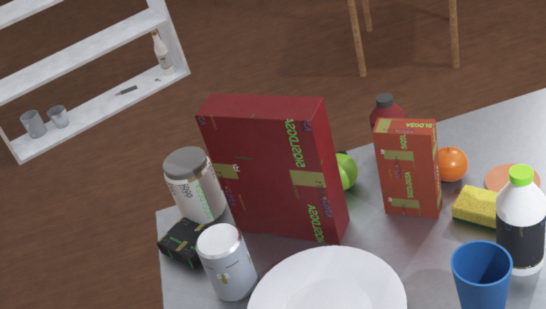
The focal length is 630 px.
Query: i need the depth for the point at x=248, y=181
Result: 103.6 centimetres.
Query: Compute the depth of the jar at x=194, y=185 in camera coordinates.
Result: 110.3 centimetres.
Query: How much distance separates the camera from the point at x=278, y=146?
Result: 95.4 centimetres.
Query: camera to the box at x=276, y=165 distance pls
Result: 98.3 centimetres.
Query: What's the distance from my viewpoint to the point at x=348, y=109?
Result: 252.8 centimetres.
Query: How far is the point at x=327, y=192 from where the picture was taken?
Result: 98.2 centimetres.
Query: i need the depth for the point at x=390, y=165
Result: 100.8 centimetres.
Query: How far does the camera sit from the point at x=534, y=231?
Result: 87.0 centimetres.
